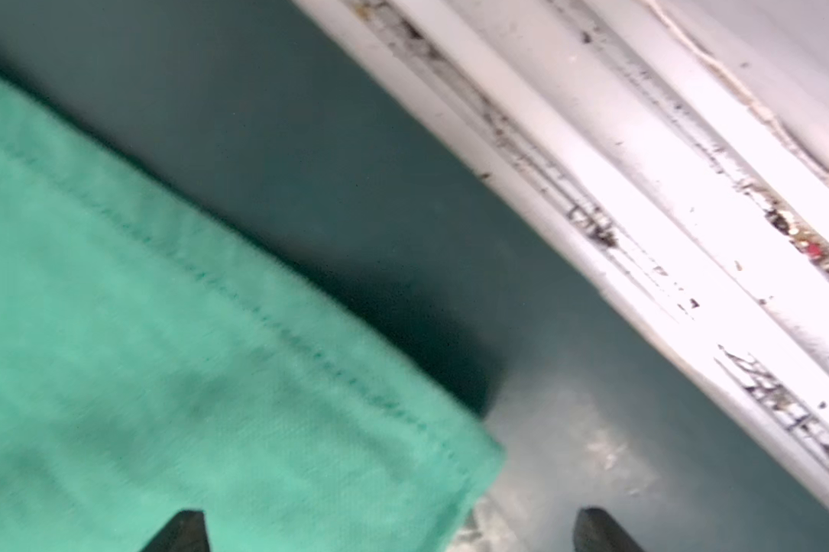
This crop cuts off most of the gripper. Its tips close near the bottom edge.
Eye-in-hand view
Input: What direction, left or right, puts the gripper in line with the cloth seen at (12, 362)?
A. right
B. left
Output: B.
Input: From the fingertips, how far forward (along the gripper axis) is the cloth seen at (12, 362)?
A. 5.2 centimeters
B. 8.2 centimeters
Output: A.
